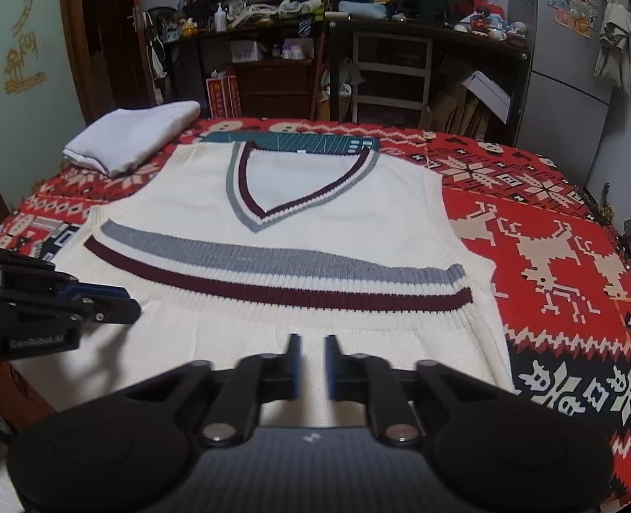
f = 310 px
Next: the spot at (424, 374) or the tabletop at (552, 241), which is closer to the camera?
The spot at (424, 374)
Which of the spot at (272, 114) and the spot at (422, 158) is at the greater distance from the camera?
The spot at (272, 114)
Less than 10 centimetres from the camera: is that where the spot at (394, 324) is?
No
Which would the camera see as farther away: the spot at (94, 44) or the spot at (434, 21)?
The spot at (94, 44)
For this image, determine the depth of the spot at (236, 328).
20.3 centimetres
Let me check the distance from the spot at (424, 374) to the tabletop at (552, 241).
31.8 centimetres
